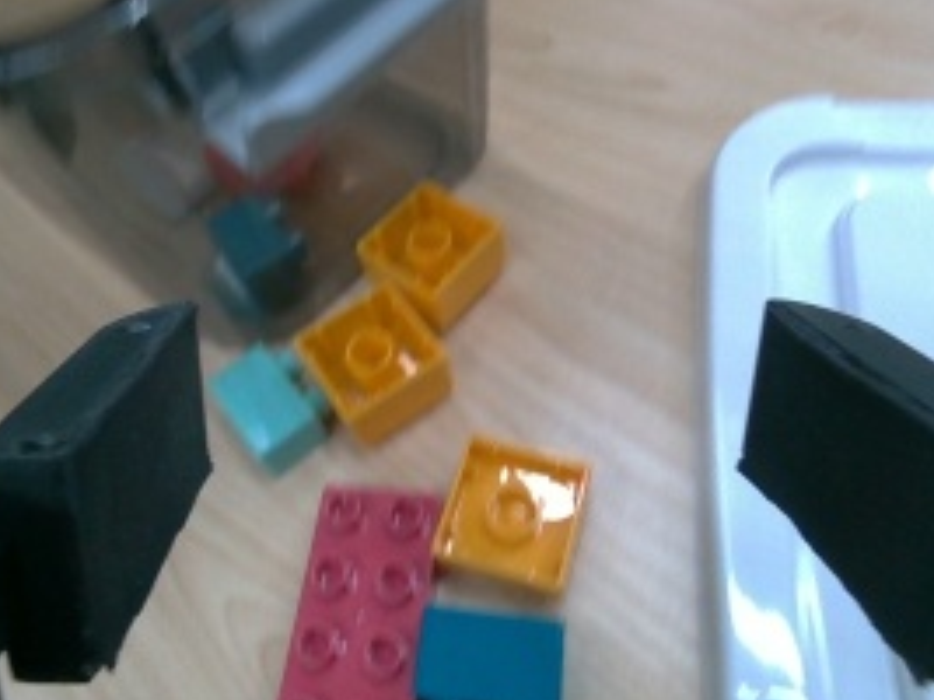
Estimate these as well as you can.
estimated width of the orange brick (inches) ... 1.3
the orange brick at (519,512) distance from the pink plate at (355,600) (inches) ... 1.8
